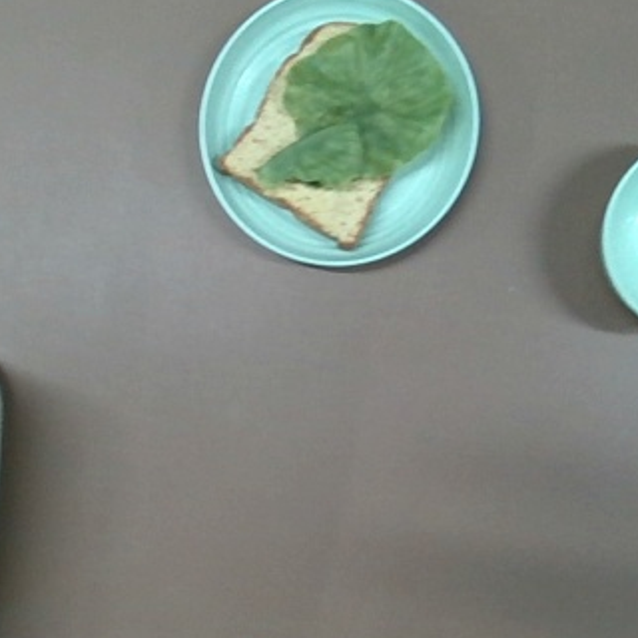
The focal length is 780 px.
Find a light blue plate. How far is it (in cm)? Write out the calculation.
Position in the image: (421, 194)
Endpoints: (238, 224), (440, 23)
Size in the image = sqrt((440 - 238)**2 + (224 - 23)**2) = 285 px
Actual size ~ 20.1 cm
Depth = focal length * actual size / size in the image = 780 * 20.1 / 285 = 55.0 cm
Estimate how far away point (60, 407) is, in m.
0.610
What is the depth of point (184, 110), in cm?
58.1
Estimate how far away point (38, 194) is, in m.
0.596
